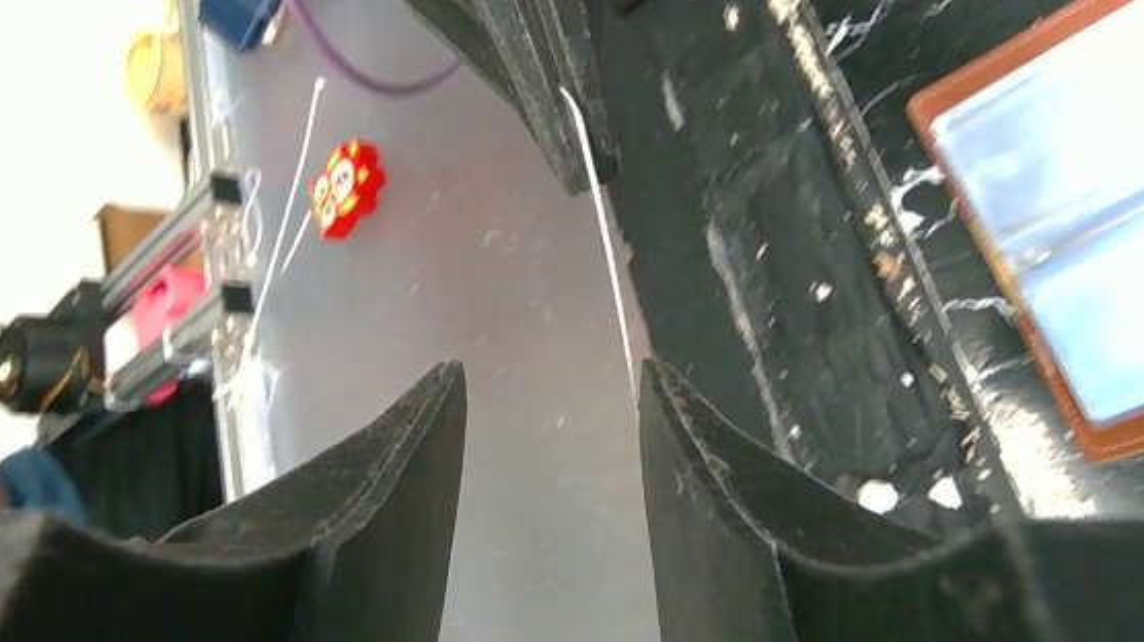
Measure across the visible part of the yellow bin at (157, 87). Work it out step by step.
Real size: about 25.1 cm
Opposite edges: (156, 31), (156, 114)
Size in the image = 114 - 31 = 83 px
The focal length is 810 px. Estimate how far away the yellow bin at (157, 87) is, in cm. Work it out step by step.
Depth = focal length * real size / size in the image = 810 * 25.1 / 83 = 245.0 cm
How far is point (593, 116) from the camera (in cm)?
16.2
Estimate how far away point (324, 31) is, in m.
0.67
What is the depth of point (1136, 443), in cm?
26.2
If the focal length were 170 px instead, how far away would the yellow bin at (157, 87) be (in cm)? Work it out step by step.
Depth = focal length * real size / size in the image = 170 * 25.1 / 83 = 51.4 cm
